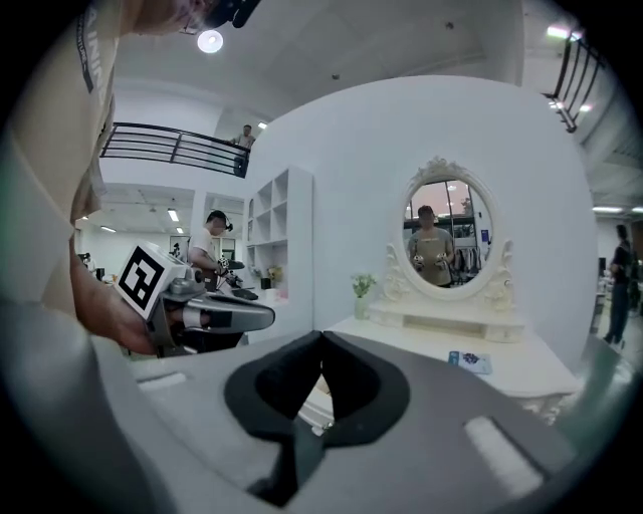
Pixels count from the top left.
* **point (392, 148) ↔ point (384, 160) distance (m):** 0.10
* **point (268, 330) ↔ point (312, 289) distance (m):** 0.51
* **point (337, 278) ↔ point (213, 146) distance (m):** 4.00
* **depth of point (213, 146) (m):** 2.58
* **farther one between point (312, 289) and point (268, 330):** point (312, 289)
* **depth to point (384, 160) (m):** 0.86
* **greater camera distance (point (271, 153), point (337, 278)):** point (271, 153)
